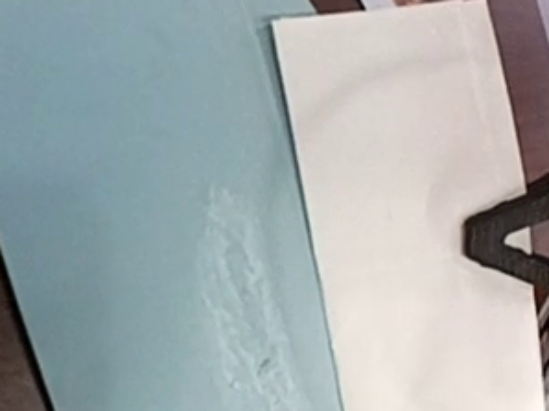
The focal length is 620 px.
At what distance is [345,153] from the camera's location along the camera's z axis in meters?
0.216

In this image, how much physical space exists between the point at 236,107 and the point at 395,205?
7.0 centimetres

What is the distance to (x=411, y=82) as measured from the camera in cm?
21.7

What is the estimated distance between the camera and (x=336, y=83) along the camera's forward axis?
0.215 meters

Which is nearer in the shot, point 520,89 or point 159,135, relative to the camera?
point 159,135

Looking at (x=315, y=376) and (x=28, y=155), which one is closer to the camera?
(x=28, y=155)

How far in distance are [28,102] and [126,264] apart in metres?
0.046

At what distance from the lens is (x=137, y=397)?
0.146 metres

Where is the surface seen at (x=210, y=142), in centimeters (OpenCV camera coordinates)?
(-1.8, -1.8, 18.0)

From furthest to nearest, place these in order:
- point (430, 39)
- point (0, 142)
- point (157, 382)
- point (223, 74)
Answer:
point (430, 39) → point (223, 74) → point (157, 382) → point (0, 142)

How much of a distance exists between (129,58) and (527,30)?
1.636 feet

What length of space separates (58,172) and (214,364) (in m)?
0.069

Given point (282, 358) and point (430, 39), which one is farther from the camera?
point (430, 39)

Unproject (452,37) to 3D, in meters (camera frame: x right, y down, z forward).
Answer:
(0.066, -0.061, 0.217)

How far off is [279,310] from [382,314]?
0.047 meters

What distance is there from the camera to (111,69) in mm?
154

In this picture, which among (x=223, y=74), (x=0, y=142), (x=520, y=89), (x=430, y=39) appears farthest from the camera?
(x=520, y=89)

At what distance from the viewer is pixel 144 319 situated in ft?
0.497

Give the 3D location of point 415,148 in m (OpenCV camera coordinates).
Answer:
(0.051, -0.021, 0.221)

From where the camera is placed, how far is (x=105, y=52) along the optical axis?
15.4 centimetres

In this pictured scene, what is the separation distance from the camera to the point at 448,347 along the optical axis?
0.756 feet

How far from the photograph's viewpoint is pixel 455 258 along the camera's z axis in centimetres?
22.8
